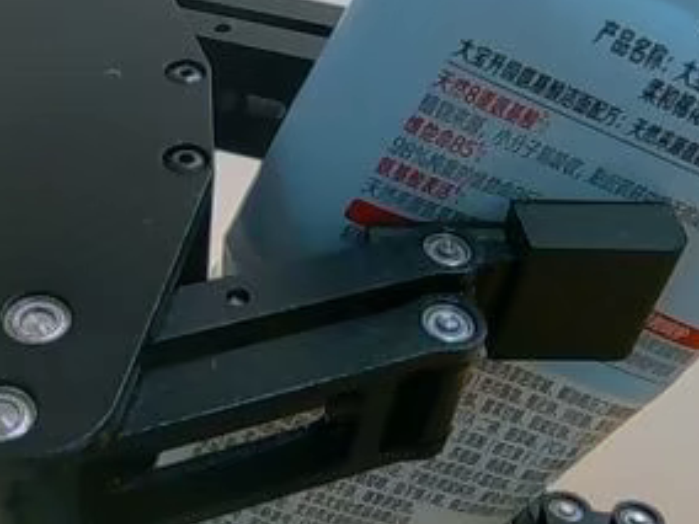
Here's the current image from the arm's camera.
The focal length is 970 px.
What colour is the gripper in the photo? Black
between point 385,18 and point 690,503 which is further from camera point 690,503
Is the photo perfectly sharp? No, it looks a bit soft, and the small printed text is hard to read.
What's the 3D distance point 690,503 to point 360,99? 339 mm
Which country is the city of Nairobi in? Kenya
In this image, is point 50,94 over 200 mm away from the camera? no
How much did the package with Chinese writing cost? Can't tell from the photo
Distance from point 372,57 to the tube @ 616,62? 27 mm
